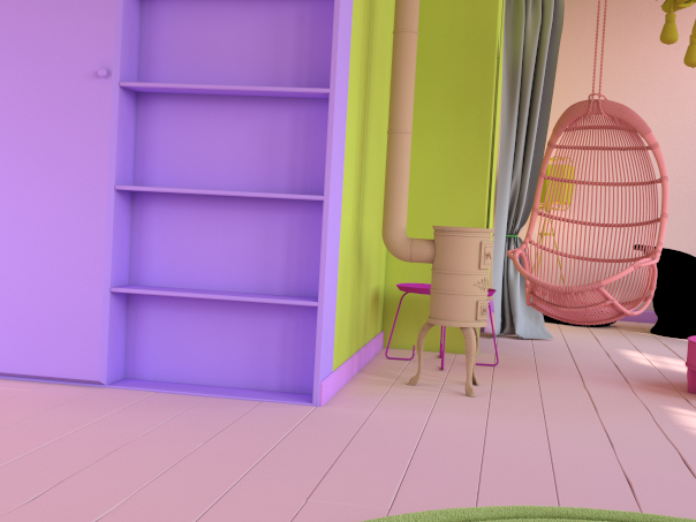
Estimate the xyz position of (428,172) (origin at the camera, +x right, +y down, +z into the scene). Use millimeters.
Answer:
(516, -573, 6611)

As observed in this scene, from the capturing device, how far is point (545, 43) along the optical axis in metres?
7.75

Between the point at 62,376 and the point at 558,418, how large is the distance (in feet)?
7.45

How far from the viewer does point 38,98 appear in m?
4.67

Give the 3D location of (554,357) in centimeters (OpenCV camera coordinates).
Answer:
(135, 63, 670)

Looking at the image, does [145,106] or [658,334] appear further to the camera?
[658,334]

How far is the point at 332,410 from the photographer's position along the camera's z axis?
4.47m

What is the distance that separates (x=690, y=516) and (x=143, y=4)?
3311 millimetres

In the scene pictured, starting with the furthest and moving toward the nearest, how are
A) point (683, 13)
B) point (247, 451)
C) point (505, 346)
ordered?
point (683, 13) > point (505, 346) > point (247, 451)

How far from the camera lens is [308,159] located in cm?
474

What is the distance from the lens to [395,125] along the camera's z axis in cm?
518

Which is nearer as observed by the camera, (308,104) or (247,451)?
(247,451)

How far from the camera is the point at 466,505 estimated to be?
123 inches

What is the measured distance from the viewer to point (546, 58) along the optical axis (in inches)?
310

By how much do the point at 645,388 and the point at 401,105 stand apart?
6.74ft

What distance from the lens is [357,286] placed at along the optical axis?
5494 mm

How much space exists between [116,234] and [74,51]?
0.86 metres

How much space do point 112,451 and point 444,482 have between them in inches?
45.0

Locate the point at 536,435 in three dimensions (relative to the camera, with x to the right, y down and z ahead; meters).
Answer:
(0.77, 0.72, 4.22)

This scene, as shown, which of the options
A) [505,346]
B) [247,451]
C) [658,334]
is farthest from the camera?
[658,334]

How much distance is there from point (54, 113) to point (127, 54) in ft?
1.41

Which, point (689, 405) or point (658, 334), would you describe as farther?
point (658, 334)

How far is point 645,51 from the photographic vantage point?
374 inches
